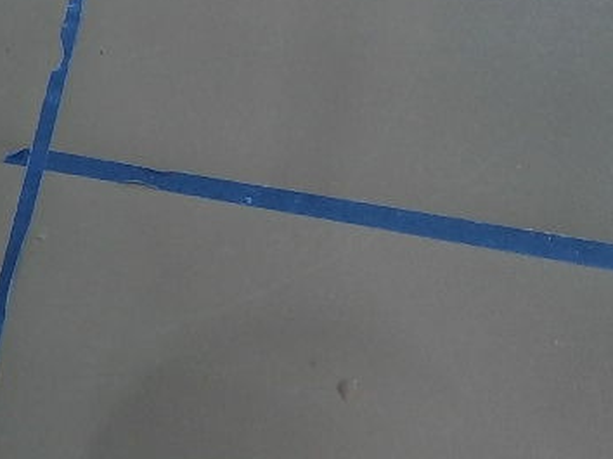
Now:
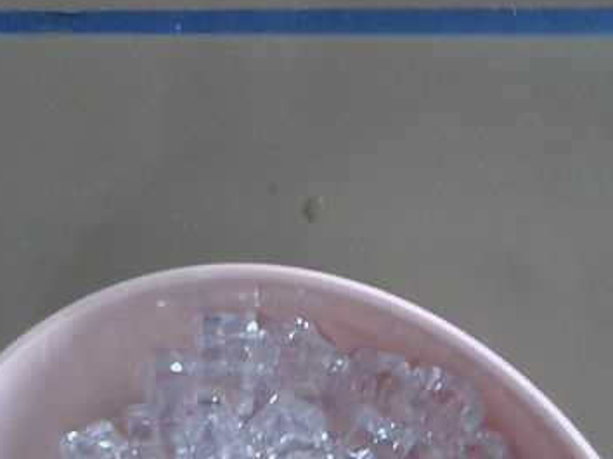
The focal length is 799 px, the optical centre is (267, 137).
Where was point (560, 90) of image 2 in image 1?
[582, 317]
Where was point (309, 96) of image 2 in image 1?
[355, 282]
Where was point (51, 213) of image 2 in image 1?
[118, 348]
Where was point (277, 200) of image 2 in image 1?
[316, 372]
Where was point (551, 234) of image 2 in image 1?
[558, 450]
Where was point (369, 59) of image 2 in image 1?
[413, 258]
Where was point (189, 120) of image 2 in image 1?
[248, 285]
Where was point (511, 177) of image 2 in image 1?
[528, 390]
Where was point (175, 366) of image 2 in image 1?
out of view
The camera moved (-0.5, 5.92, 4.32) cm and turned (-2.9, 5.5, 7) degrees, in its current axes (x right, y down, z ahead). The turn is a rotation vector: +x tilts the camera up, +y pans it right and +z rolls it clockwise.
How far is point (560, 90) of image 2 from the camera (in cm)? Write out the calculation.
Match in image 1: (582, 317)
Lens distortion: small
Corrected for the turn = (582, 317) rotated by (2.9, -5.5, -7) degrees = (510, 236)
Parallax in y = 236 - 90 = 146 px
Pixels from centre = 236 - 137 = 99 px
Depth = (focal length · move down - pixels from centre · move ahead) / parallax = (799 · 5.92 - 99 · 4.32) / 146 = (4730.08 - 427.68) / 146 = 4302.4 / 146 = 29.5 cm
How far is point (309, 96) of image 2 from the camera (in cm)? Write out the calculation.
Match in image 1: (355, 282)
Lens distortion: small
Corrected for the turn = (355, 282) rotated by (2.9, -5.5, -7) degrees = (292, 233)
Parallax in y = 233 - 96 = 137 px
Pixels from centre = 233 - 137 = 96 px
Depth = (focal length · move down - pixels from centre · move ahead) / parallax = (799 · 5.92 - 96 · 4.32) / 137 = (4730.08 - 414.72) / 137 = 4315.36 / 137 = 31.5 cm
